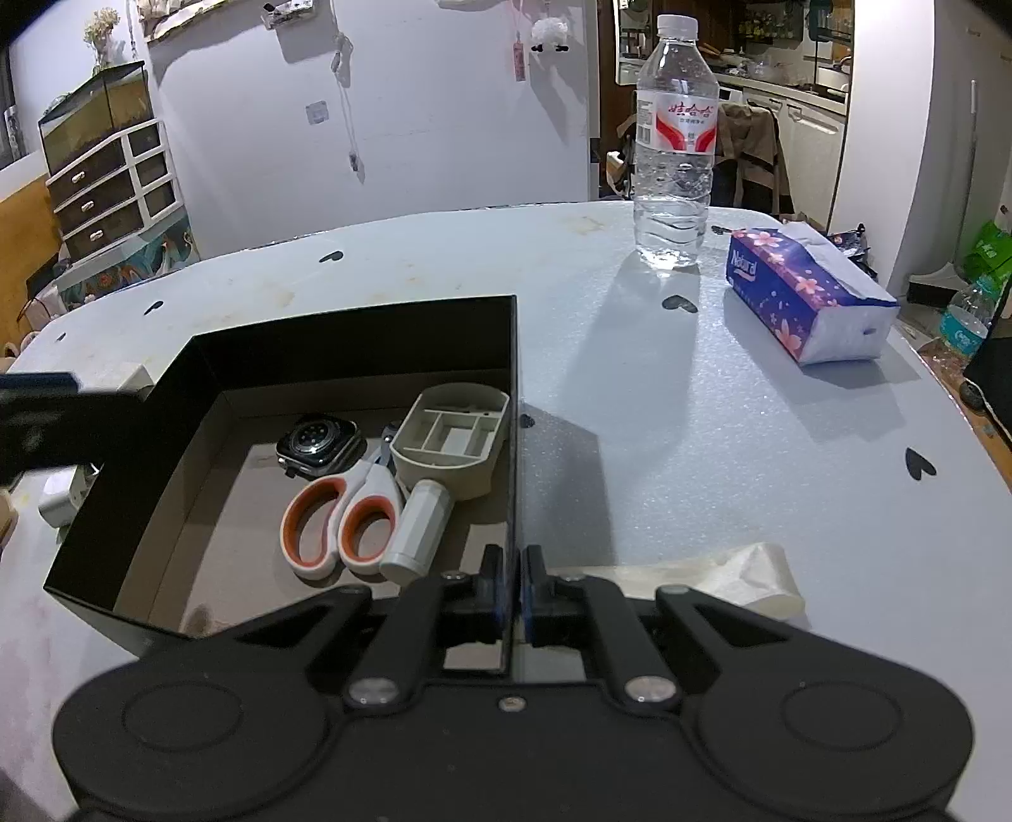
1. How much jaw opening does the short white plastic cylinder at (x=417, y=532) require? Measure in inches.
0.8 inches
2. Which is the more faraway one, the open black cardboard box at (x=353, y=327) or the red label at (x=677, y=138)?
the red label
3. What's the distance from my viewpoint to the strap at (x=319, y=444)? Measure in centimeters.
23.3 centimeters
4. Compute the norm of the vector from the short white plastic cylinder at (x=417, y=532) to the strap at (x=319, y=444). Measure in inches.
3.4 inches
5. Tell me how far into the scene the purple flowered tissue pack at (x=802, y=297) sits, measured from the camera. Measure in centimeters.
25.0 centimeters
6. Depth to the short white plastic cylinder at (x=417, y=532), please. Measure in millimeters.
185 millimeters
